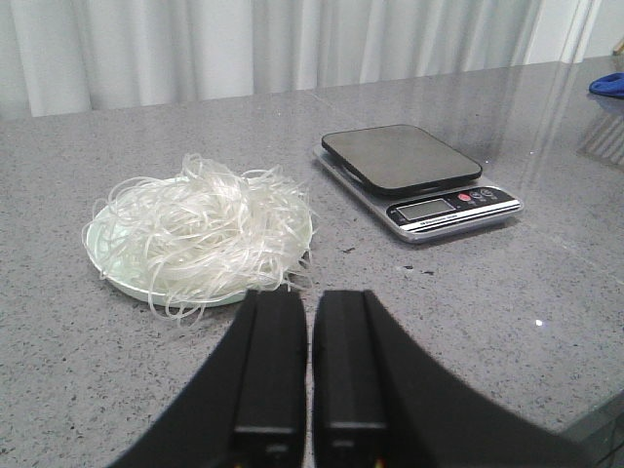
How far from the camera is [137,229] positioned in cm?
34.7

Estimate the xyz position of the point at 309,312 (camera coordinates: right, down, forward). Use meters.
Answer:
(-0.002, 0.073, 0.348)

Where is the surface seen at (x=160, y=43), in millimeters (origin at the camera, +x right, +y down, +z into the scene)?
(-219, -243, 691)

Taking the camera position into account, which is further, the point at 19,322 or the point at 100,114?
the point at 100,114

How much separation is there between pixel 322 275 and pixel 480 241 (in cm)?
16.0

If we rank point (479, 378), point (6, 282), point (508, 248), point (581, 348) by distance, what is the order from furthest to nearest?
point (508, 248) > point (6, 282) > point (581, 348) > point (479, 378)

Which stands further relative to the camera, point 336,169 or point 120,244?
point 336,169

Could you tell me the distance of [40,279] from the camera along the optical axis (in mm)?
366

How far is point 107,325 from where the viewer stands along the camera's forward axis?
33.0 centimetres

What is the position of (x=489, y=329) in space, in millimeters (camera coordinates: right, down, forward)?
(128, 84, 348)

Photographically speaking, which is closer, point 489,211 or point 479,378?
point 479,378

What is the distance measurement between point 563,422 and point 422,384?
0.868ft

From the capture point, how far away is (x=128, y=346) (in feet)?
1.034

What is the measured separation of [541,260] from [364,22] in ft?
1.875

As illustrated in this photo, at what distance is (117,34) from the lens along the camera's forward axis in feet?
2.210

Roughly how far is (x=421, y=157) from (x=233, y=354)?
456 mm

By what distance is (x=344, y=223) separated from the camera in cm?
45.7

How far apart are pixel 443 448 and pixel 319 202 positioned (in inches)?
16.97

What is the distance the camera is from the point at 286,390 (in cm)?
8.0

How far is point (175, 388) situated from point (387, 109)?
22.86 inches

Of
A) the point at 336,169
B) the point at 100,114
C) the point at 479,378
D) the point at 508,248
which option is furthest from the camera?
the point at 100,114

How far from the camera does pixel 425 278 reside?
0.393 metres

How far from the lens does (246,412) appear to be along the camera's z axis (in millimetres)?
75
